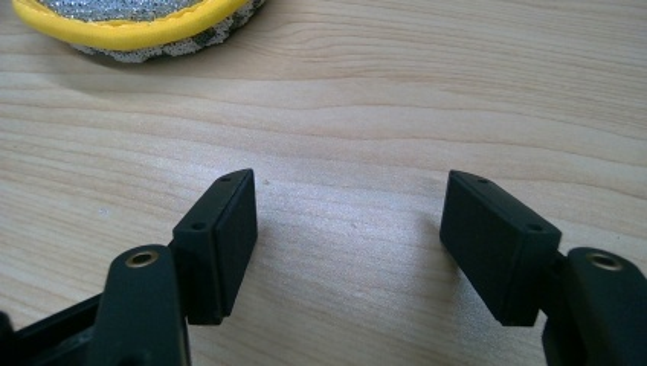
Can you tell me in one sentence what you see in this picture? My two black gripper fingers are over a pale wood-grain surface, with part of a sparkly silver-grey item with a yellow edge at the top left.
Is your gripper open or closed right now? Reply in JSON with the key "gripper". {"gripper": "open"}
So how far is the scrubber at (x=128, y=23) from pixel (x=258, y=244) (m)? roughly 0.098 m
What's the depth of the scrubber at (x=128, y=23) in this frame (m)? roughly 0.125 m
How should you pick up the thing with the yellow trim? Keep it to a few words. Pinch it gently by its edge.
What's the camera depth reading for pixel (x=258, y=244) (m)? roughly 0.108 m
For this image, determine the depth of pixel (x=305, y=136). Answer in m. roughly 0.127 m
